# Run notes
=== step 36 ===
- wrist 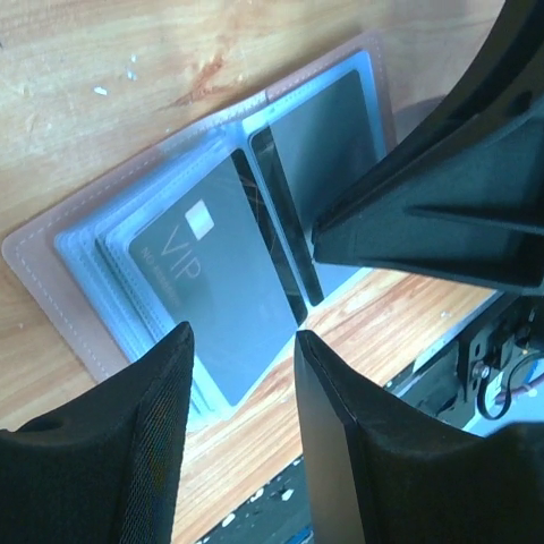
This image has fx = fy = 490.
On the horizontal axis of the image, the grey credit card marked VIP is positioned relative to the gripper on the left.
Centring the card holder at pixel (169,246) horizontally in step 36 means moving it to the right.
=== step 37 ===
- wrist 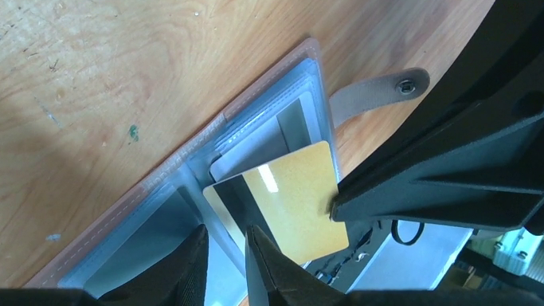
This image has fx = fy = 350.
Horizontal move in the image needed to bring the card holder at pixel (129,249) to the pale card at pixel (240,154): right.
